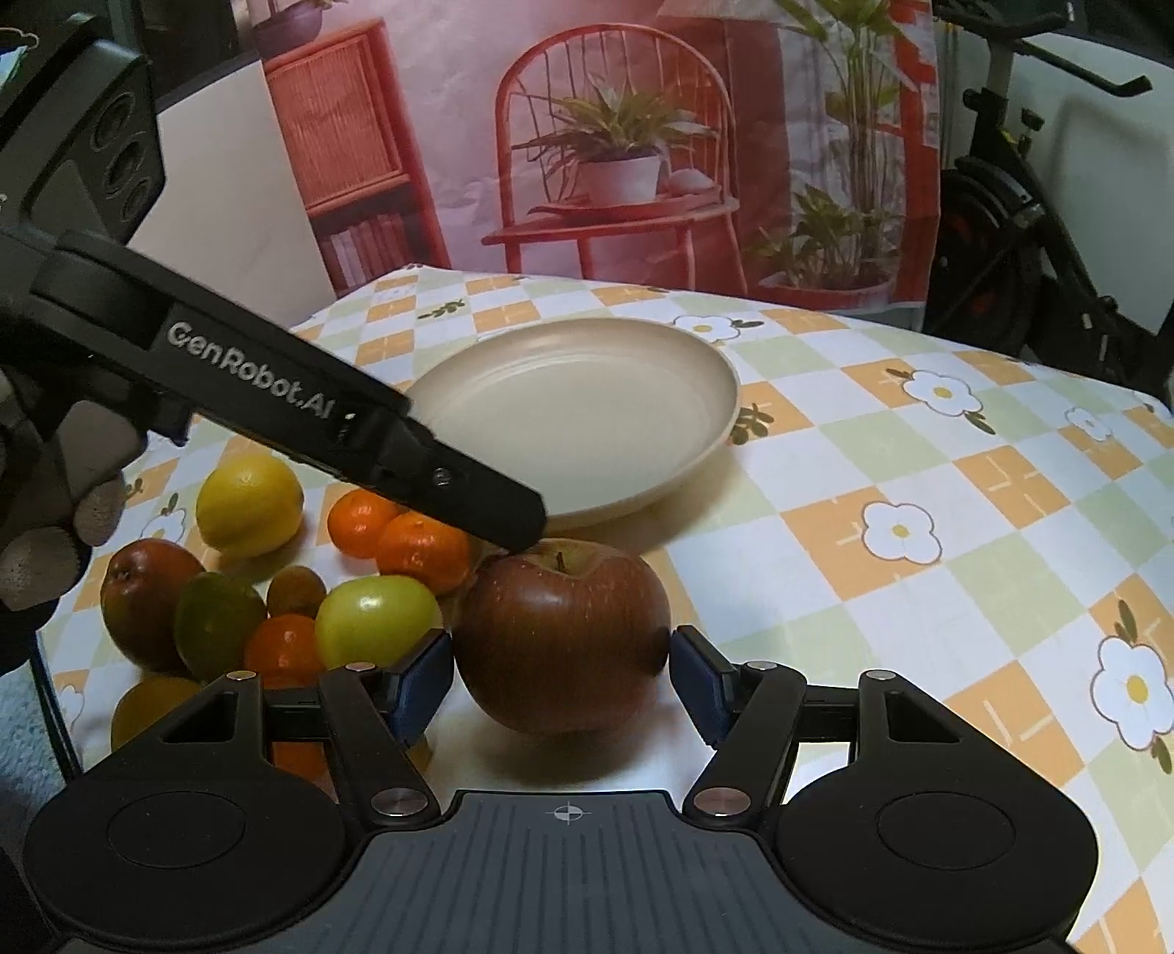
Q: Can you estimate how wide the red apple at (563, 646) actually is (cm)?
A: 5.6 cm
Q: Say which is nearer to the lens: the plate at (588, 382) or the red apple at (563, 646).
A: The red apple
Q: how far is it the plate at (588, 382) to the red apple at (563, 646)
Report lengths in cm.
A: 23.3 cm
